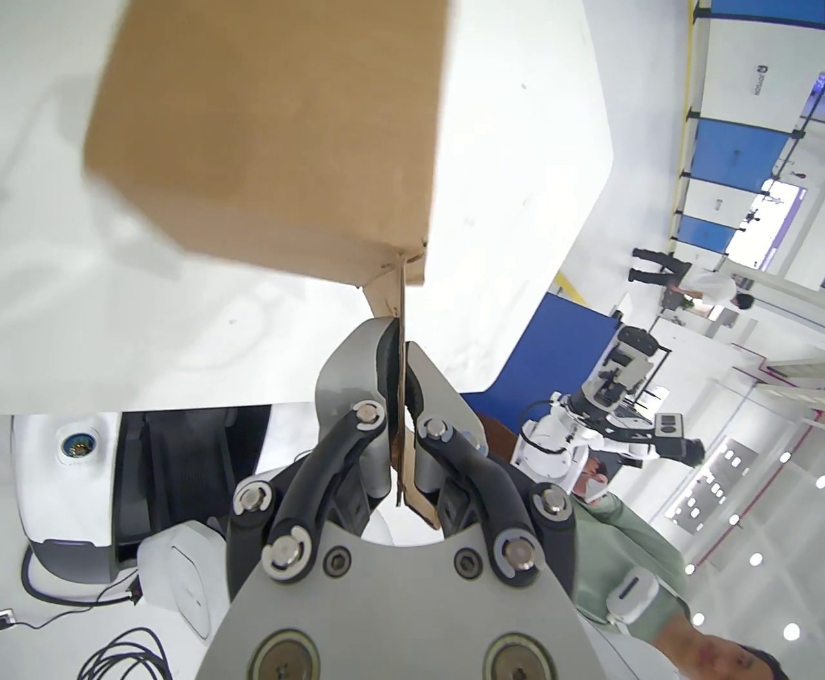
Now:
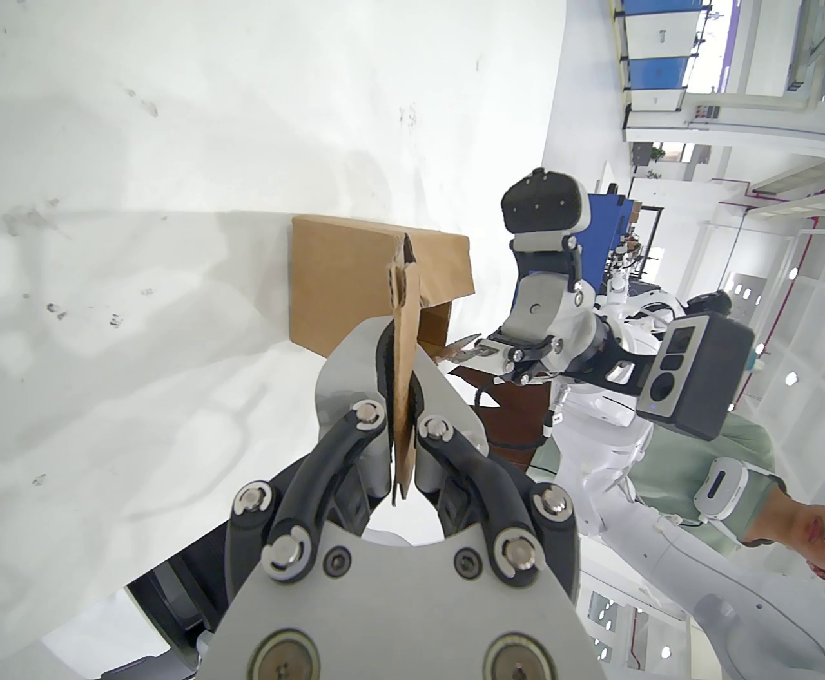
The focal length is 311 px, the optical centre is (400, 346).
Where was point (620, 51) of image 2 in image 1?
[677, 205]
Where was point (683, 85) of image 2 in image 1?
[726, 252]
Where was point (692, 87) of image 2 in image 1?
[733, 256]
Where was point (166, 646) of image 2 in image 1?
[108, 541]
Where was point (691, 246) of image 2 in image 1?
[695, 397]
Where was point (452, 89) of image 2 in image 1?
[500, 211]
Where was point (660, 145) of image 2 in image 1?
[691, 297]
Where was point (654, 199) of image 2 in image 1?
[671, 343]
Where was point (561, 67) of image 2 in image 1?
[617, 204]
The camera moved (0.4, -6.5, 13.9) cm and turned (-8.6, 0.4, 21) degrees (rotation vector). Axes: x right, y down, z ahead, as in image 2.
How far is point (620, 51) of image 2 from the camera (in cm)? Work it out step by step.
In image 1: (677, 205)
Lens distortion: too large to triangulate
Depth ~ 385.5 cm
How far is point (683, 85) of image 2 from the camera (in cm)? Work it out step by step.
In image 1: (726, 252)
Lens distortion: too large to triangulate
Depth ~ 405.8 cm
